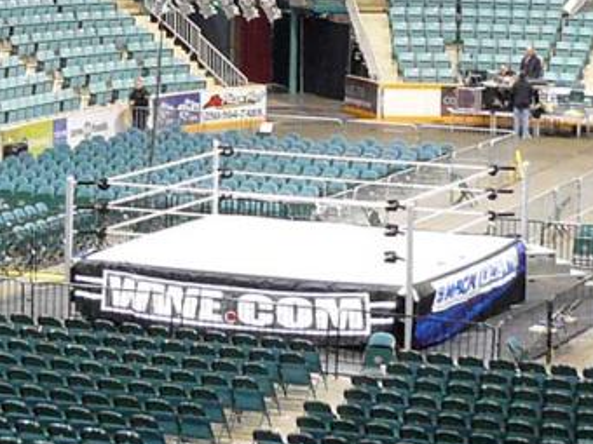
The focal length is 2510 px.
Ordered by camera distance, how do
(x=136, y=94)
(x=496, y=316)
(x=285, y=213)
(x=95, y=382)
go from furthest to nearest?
(x=136, y=94) → (x=285, y=213) → (x=496, y=316) → (x=95, y=382)

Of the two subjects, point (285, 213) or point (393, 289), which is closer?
point (393, 289)

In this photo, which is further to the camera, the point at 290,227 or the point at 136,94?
the point at 136,94

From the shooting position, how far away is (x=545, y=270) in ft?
135

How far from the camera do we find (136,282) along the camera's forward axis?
3662cm

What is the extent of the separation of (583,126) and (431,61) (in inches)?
187

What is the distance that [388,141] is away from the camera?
180 ft

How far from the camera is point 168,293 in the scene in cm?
3639

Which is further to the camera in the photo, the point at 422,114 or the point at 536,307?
the point at 422,114

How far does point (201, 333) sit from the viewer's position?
1400 inches

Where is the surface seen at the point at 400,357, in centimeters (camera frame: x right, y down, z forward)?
(140, 184, 3391)

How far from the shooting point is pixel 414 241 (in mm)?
38033

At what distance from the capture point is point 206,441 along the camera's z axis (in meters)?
31.5

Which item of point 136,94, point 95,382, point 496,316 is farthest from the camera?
point 136,94

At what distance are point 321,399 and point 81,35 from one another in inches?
1088

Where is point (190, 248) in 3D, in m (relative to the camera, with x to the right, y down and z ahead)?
(-1.64, 0.41, 38.81)

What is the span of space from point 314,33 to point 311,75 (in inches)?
43.6

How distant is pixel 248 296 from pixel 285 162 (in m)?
14.0

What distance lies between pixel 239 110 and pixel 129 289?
891 inches

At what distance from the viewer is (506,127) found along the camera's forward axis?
59121 mm

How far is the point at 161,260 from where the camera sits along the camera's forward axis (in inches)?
1469

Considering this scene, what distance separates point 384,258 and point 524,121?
17987 mm

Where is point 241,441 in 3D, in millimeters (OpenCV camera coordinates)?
(-697, 2787, 31746)
